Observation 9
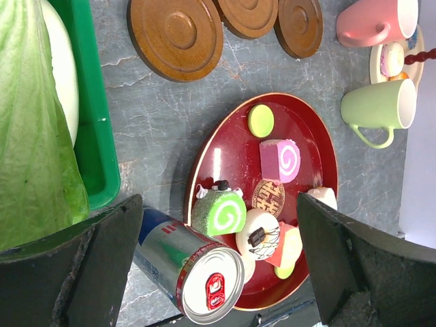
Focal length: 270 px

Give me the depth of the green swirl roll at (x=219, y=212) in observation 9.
~0.295 m
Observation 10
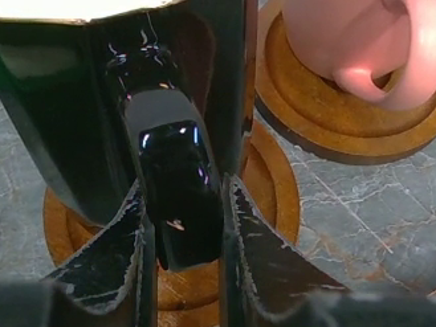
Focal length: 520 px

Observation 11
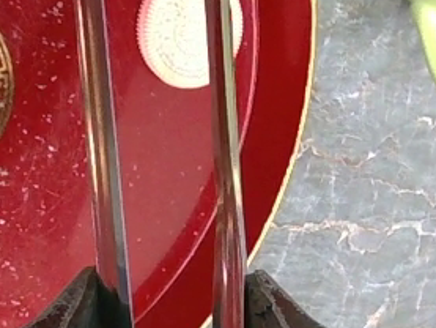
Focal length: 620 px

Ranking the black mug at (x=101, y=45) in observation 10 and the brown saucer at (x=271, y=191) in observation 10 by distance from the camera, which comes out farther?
The brown saucer
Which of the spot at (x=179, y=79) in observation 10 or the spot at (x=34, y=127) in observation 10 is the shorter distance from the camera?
The spot at (x=179, y=79) in observation 10
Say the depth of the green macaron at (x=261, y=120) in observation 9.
~0.359 m
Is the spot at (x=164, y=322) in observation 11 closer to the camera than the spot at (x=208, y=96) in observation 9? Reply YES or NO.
YES
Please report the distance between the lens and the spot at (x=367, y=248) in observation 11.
~0.355 m
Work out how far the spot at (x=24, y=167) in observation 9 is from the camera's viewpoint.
~0.111 m
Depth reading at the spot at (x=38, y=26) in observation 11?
~0.212 m
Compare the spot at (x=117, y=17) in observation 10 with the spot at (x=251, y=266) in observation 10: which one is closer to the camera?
The spot at (x=251, y=266) in observation 10
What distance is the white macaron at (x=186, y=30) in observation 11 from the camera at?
~0.238 m
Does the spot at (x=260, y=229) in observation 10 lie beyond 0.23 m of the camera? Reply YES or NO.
NO
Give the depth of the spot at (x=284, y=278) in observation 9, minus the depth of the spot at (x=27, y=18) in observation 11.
0.216 m
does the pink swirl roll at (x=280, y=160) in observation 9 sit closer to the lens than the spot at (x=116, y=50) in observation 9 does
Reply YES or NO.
NO
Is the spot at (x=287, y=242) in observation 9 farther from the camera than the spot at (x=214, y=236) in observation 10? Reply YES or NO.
YES
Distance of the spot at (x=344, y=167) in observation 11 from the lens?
~0.324 m
